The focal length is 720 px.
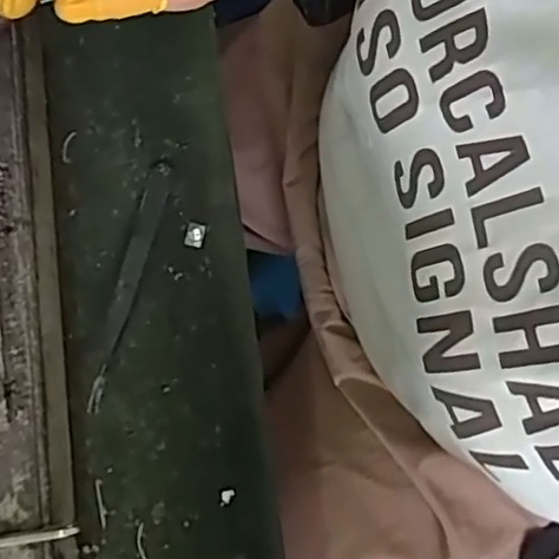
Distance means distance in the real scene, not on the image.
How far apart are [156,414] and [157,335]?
0.119 ft

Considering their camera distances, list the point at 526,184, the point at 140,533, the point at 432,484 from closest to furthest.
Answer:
the point at 526,184
the point at 140,533
the point at 432,484

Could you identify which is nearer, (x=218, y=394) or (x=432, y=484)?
(x=218, y=394)

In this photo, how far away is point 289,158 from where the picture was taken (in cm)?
53.0

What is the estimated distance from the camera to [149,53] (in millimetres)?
359

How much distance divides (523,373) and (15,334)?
0.639 feet

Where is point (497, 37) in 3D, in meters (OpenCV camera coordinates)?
(0.075, -0.084, 0.244)

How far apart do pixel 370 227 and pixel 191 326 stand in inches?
3.85

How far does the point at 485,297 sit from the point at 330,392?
0.868ft

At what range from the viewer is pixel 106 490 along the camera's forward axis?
334 millimetres

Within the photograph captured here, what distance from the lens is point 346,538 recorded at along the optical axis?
1.583 feet

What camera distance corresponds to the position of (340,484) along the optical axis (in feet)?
1.621

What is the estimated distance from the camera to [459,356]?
0.275m

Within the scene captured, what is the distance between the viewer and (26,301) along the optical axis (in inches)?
11.61

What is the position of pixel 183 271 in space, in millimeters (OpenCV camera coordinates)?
(-46, -4, 348)

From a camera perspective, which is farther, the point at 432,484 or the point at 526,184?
the point at 432,484

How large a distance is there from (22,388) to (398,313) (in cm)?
15.9

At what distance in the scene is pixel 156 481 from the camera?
0.336 m

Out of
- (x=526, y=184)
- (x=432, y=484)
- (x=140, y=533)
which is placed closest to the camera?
(x=526, y=184)

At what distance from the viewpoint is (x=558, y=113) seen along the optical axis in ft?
0.759

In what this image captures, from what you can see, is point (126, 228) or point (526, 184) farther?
point (126, 228)

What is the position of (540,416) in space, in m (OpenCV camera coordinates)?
(0.090, 0.047, 0.252)

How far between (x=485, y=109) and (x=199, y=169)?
0.497 feet
